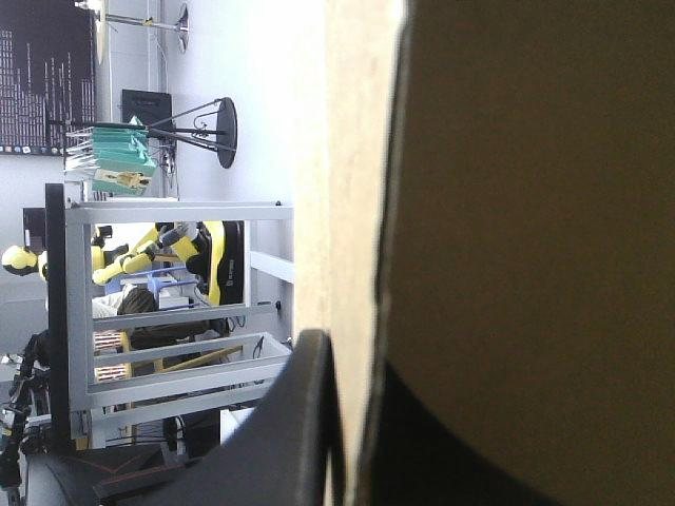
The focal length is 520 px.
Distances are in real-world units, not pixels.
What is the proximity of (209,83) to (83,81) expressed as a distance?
1603mm

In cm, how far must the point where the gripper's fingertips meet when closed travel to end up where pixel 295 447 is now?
5.0

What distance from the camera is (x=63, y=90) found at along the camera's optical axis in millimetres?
4587

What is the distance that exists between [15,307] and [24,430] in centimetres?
247.1

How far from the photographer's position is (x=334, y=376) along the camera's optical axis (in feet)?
0.330

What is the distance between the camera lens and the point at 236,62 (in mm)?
3272

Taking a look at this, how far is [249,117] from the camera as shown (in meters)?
3.102

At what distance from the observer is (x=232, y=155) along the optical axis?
334.4cm

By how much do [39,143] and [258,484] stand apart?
5181mm

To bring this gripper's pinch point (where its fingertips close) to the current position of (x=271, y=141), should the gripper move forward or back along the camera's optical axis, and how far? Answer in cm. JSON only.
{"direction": "forward", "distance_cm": 271.3}

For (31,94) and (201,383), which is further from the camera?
(31,94)

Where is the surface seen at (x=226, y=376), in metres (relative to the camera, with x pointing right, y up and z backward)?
(-0.390, -0.548, -1.908)

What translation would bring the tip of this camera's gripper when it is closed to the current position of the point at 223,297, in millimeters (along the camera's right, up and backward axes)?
(-633, -376, -2872)

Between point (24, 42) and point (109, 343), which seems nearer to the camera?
point (109, 343)

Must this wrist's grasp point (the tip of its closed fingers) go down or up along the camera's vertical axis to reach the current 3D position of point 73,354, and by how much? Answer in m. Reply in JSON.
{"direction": "down", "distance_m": 0.342}

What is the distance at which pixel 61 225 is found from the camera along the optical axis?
1.452 m

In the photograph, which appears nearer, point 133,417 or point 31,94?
point 133,417

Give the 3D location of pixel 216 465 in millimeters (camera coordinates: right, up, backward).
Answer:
(-15, -30, -67)

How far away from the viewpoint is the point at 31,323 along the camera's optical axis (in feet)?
12.744

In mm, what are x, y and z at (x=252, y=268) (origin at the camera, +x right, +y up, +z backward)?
(-435, -224, -2813)

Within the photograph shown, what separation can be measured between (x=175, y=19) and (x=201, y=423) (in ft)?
11.344

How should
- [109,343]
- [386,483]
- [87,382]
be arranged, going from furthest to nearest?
1. [109,343]
2. [87,382]
3. [386,483]

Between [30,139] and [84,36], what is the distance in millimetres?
1027

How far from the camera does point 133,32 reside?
4.830 metres

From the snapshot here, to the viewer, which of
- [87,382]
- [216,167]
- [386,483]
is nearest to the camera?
[386,483]

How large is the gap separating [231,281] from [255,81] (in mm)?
1168

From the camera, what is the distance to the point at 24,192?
445.1 centimetres
